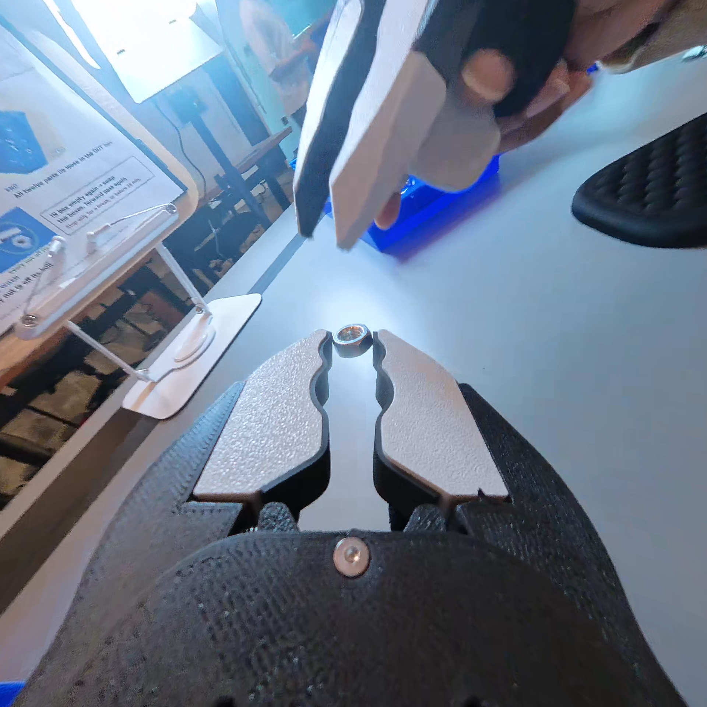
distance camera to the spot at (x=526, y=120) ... 133 mm
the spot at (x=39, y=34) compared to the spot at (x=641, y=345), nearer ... The spot at (x=641, y=345)
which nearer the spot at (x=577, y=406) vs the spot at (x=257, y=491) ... The spot at (x=257, y=491)
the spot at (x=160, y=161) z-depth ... 383 mm
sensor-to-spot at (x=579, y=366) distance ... 189 mm
